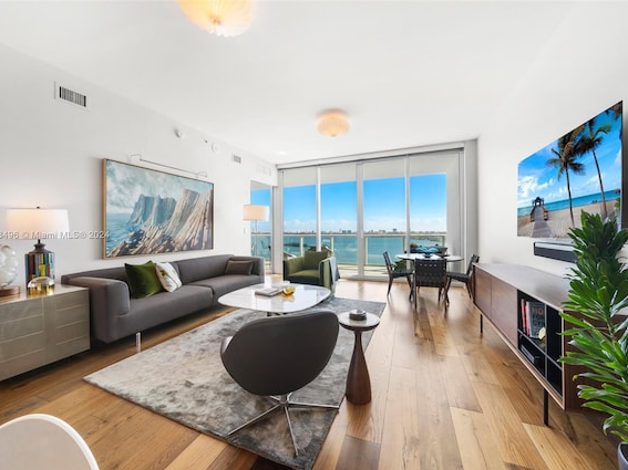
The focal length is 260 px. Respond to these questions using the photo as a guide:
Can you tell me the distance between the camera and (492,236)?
3.93 m

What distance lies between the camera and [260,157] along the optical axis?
19.7ft

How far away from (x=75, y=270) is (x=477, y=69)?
4.94 metres

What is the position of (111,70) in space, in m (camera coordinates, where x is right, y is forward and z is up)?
(-2.15, 2.82, 1.76)

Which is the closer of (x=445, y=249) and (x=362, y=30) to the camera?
(x=362, y=30)

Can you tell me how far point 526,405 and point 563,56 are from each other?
2782 millimetres

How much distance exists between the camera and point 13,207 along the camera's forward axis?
2535mm

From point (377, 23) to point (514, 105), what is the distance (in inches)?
83.8

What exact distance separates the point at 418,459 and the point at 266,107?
391cm

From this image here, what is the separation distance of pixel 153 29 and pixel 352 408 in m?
3.37

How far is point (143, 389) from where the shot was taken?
193 centimetres

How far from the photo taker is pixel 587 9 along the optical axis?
72.3 inches

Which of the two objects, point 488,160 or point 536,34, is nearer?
point 536,34

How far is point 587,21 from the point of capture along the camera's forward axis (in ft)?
6.06

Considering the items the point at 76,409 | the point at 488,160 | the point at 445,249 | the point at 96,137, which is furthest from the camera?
the point at 445,249

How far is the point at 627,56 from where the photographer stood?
1.51 metres

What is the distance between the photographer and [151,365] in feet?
7.44

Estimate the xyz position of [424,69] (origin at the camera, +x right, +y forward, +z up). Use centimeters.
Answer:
(119, 271, 178)

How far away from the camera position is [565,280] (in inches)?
77.0

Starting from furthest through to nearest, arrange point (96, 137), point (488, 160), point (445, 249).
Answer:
point (445, 249)
point (488, 160)
point (96, 137)

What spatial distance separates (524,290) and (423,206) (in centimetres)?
399

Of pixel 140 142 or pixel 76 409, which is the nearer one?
pixel 76 409

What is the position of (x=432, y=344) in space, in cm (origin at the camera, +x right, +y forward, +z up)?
(122, 259, -112)
